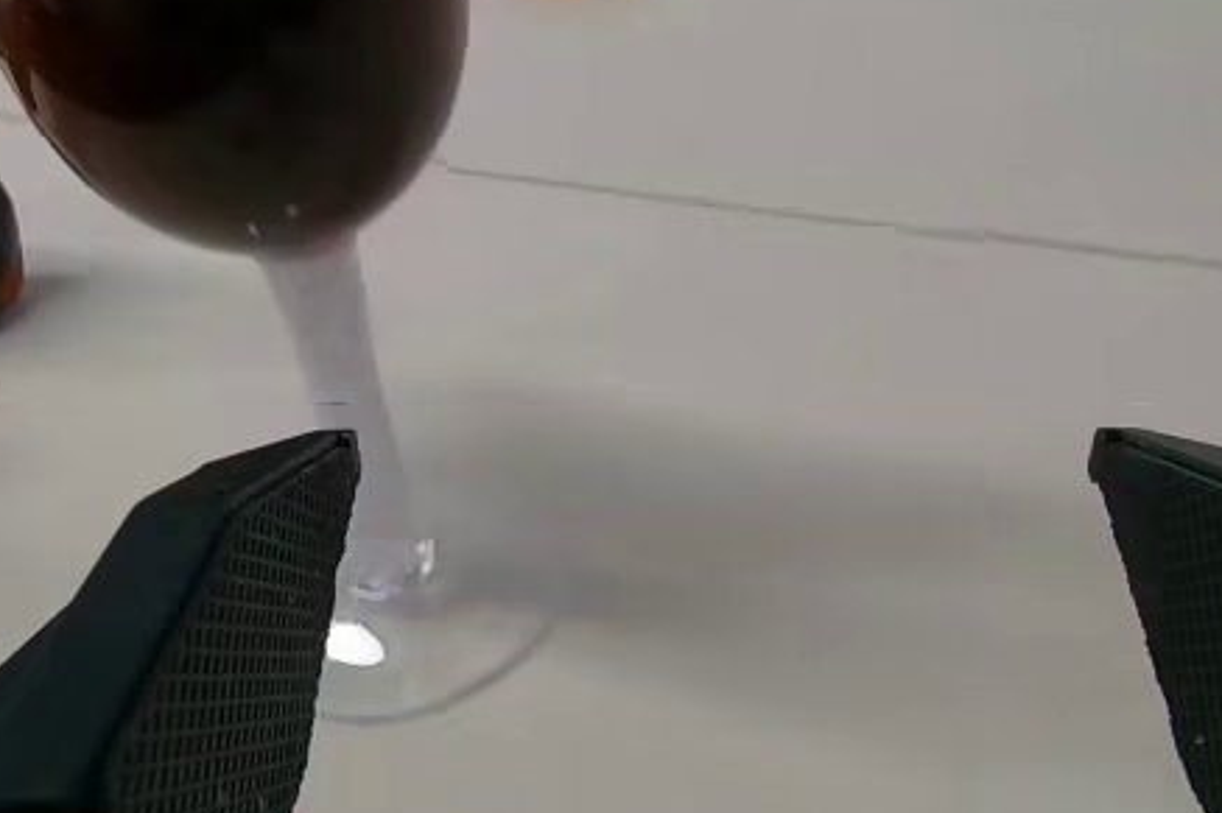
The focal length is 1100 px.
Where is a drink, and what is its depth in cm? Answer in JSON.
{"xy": [225, 9], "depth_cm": 14.6}
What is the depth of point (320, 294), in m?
0.184
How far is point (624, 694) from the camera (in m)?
0.204
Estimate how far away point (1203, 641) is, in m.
0.085
